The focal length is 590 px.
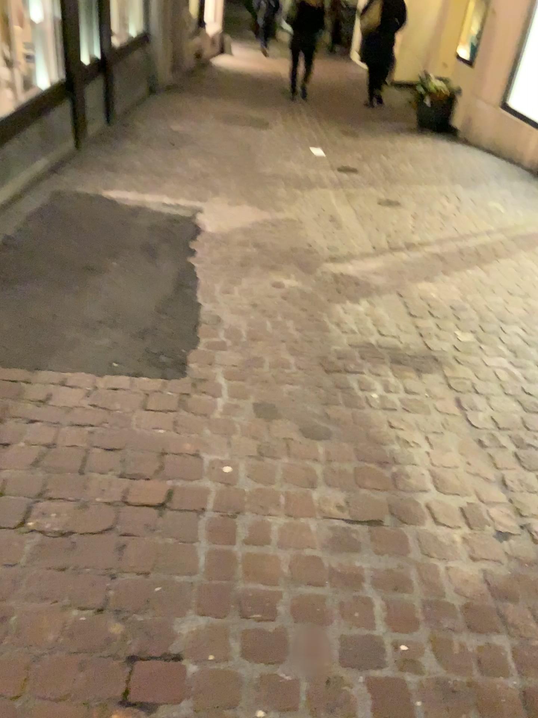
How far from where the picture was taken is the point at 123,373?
2135 mm

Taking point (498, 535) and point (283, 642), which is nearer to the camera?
point (283, 642)

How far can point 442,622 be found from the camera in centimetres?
140

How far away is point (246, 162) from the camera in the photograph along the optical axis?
4887 mm

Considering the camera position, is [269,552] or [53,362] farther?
[53,362]

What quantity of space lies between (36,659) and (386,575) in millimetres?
826

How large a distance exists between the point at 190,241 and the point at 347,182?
1956mm

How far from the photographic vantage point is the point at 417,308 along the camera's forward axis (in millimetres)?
2875

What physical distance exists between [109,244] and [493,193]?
11.1 feet

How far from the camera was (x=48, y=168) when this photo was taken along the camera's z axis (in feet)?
13.1

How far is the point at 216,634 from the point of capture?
1307 millimetres

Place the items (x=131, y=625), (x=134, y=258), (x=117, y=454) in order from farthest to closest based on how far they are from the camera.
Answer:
(x=134, y=258)
(x=117, y=454)
(x=131, y=625)

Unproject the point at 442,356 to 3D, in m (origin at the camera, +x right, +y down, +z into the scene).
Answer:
(0.74, 0.02, 2.51)

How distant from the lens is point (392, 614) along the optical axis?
4.59ft

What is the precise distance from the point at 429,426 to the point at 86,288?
5.20 ft

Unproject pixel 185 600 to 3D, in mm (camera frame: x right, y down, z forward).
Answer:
(-192, 574, 1371)

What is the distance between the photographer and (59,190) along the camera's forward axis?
370cm

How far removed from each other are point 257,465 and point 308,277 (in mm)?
1476

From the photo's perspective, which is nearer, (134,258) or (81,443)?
(81,443)

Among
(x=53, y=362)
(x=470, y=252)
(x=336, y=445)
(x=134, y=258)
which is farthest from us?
(x=470, y=252)

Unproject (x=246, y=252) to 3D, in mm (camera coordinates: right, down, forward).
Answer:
(-117, -539, 3244)

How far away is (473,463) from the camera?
193cm

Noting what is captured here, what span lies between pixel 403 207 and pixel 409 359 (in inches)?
86.1
